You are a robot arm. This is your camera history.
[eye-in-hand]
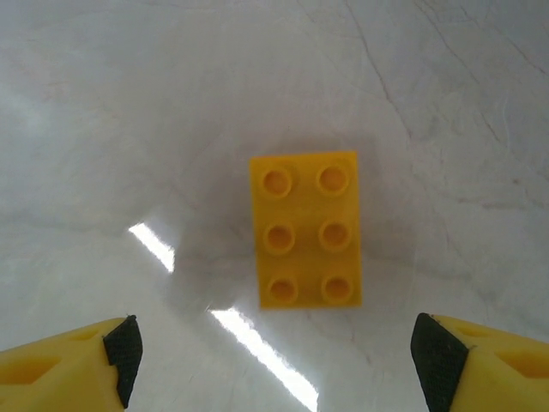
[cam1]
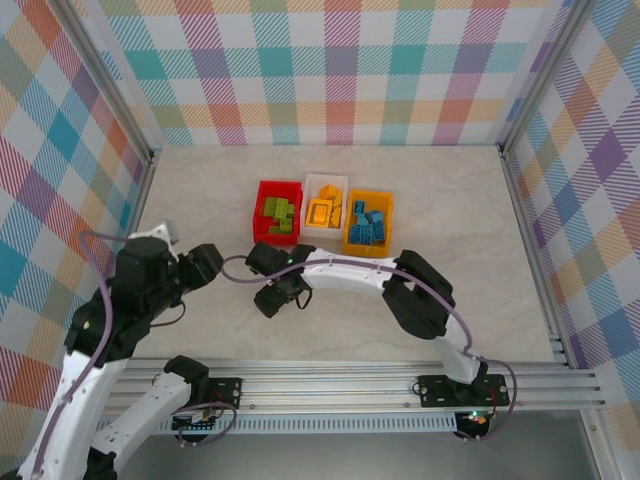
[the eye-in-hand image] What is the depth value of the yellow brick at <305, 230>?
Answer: Roughly 10.1cm
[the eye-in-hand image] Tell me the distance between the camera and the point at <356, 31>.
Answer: Roughly 11.0cm
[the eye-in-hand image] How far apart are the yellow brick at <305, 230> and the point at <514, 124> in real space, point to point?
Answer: Roughly 7.8cm
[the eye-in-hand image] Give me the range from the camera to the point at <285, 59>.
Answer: Roughly 11.3cm
